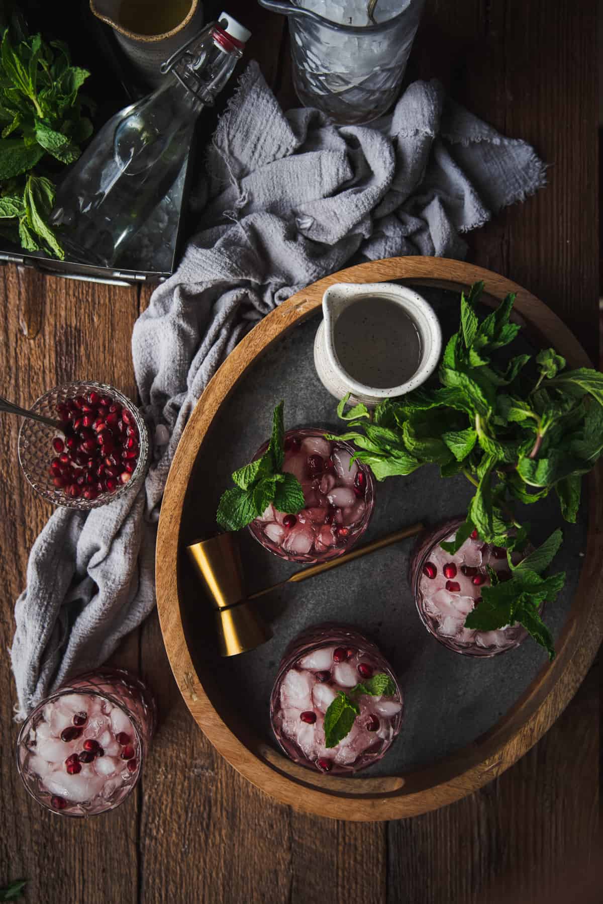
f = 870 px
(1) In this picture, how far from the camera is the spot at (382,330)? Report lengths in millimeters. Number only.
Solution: 528
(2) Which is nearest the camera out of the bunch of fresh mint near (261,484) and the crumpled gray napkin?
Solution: bunch of fresh mint
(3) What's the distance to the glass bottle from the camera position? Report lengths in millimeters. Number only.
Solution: 560
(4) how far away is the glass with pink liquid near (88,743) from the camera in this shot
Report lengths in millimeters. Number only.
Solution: 561
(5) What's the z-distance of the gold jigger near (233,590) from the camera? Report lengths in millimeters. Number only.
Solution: 554
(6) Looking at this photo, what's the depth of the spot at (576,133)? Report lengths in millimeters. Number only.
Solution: 618
